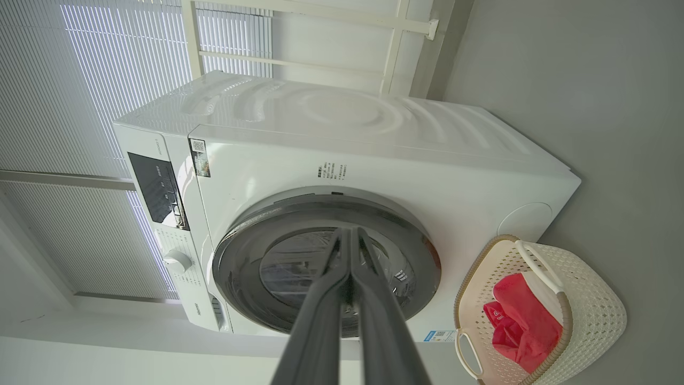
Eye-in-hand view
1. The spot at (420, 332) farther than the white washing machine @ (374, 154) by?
30.7 centimetres
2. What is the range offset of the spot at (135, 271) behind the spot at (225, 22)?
61.1 centimetres
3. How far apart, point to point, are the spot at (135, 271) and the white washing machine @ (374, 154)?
189.2 centimetres
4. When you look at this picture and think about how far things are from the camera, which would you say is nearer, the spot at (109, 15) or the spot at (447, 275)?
the spot at (447, 275)
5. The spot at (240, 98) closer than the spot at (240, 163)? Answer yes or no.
no
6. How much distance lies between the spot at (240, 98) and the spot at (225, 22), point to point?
70.1 centimetres
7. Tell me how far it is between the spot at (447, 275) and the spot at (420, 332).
25.7 centimetres
